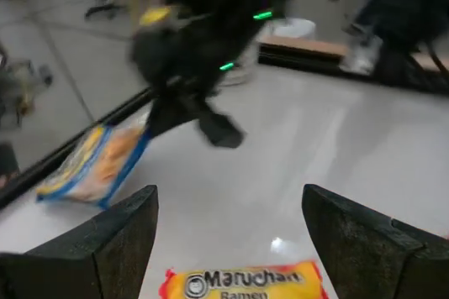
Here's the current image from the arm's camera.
Please estimate how far the orange packet lies ahead of the gripper tips along its pointing axis. Still 73 mm.
How far left or right of the fingertips is the orange packet? Roughly 19 mm right.
